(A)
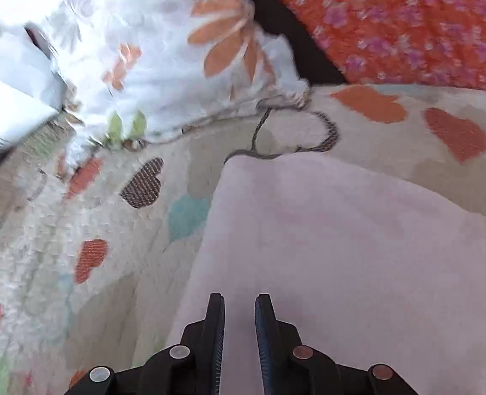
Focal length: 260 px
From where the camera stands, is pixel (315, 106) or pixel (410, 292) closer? When pixel (315, 106) and pixel (410, 292) are compared by distance to the camera, the closer is pixel (410, 292).
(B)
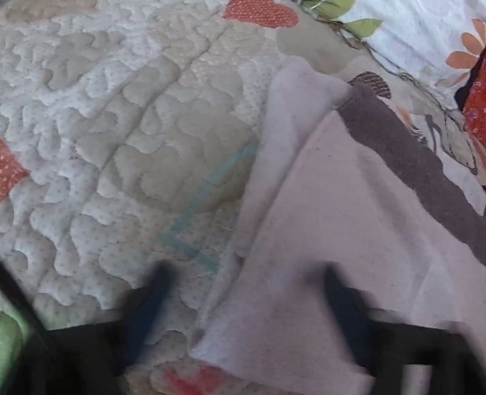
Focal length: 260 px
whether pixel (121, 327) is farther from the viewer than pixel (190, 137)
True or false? False.
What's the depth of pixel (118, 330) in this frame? The distance from the camera to pixel (118, 330) is 67 mm.
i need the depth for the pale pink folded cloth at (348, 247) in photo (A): From the look of it, the pale pink folded cloth at (348, 247) in photo (A) is 143 mm from the camera.
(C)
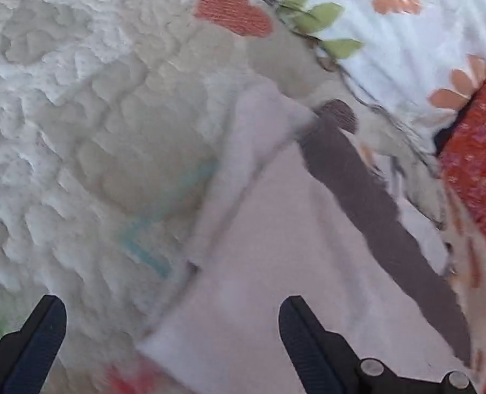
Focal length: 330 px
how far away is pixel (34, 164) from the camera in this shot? In camera coordinates, pixel (34, 164) has a depth of 139 mm.
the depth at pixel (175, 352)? Pixel (175, 352) lies at roughly 145 mm from the camera.
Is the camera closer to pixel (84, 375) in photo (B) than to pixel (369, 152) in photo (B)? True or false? True.
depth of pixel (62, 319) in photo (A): Pixel (62, 319) in photo (A) has a depth from the camera of 227 mm.
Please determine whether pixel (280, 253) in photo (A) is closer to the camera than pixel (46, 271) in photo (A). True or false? True.
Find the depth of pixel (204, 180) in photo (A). Relative to the camera, pixel (204, 180) in photo (A) sits at a depth of 288 mm.
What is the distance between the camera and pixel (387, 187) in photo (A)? The camera sees pixel (387, 187) in photo (A) at a depth of 167 mm.
